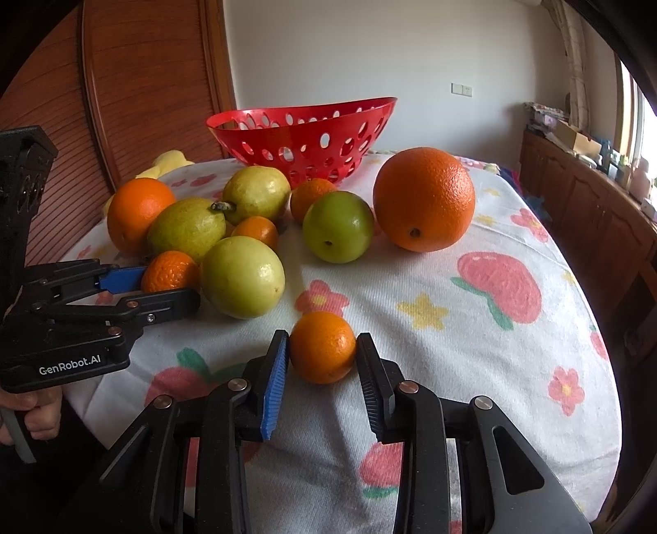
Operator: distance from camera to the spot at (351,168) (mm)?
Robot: About 289 millimetres
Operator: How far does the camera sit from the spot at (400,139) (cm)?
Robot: About 181.0 centimetres
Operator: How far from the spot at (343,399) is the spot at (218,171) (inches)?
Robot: About 16.7 inches
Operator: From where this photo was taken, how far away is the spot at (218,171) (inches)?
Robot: About 15.7 inches
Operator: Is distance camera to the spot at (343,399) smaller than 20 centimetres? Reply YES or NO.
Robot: YES
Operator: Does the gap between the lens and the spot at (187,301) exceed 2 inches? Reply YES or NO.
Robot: YES
